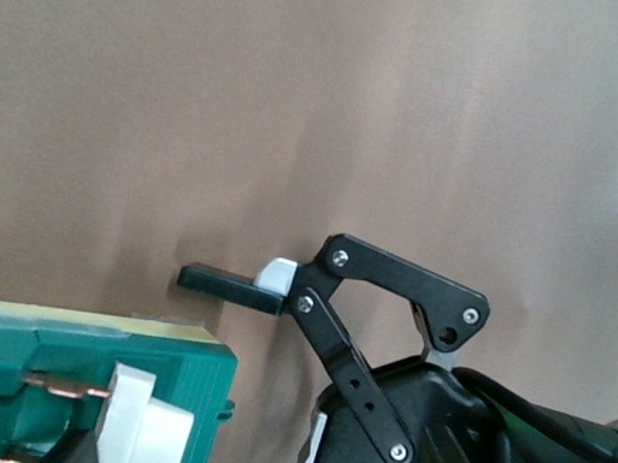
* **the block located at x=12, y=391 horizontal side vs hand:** left
